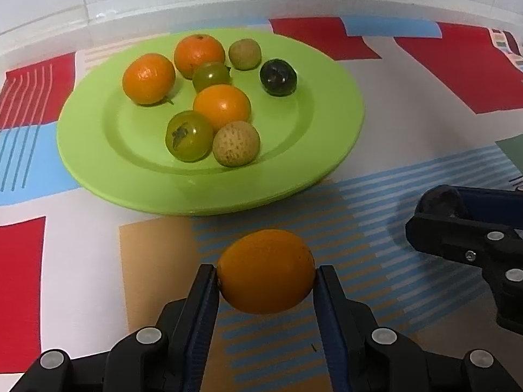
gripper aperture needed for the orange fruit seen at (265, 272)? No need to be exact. The orange fruit seen at (265, 272): about 33 mm.
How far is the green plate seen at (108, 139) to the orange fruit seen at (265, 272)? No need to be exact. About 152 mm, straight-line.
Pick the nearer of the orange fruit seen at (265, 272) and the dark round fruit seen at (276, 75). The orange fruit is closest.
